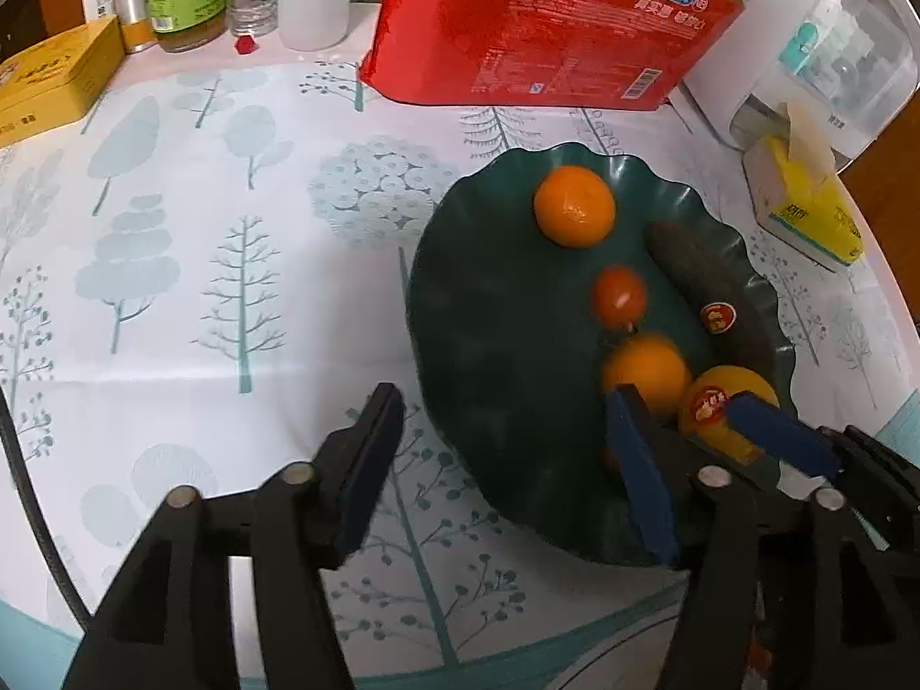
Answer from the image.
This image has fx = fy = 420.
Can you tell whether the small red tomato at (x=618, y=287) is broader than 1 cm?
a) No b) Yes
b

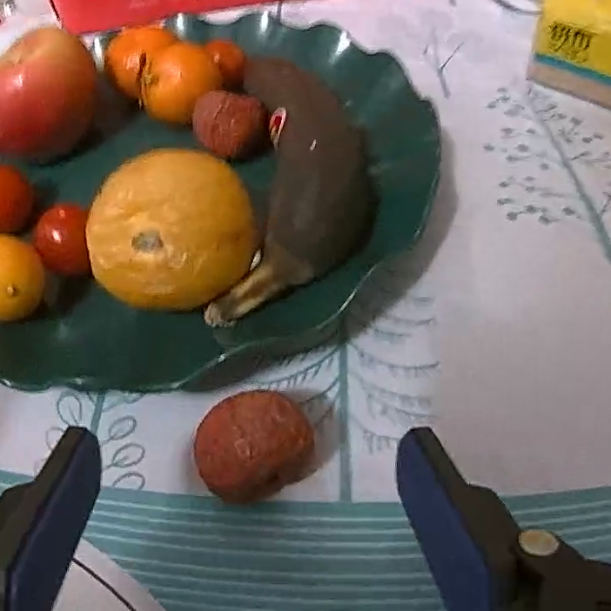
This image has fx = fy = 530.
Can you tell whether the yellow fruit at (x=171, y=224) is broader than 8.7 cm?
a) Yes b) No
b

